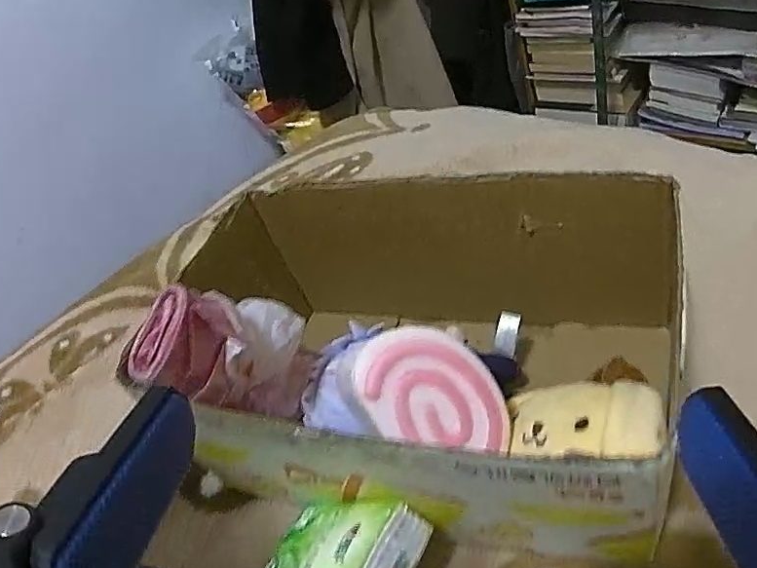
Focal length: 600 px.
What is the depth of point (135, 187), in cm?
122.8
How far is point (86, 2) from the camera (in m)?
1.04
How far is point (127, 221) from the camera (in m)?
1.23
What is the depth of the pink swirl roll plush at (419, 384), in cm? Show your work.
Real span ~ 6.3 cm
Endpoints: (351, 376), (502, 395)
Span in pixels = sqrt((502 - 351)**2 + (395 - 376)**2) = 152 px
Distance from the camera = focal length * real span / span in pixels = 600 * 6.3 / 152 = 24.9 cm
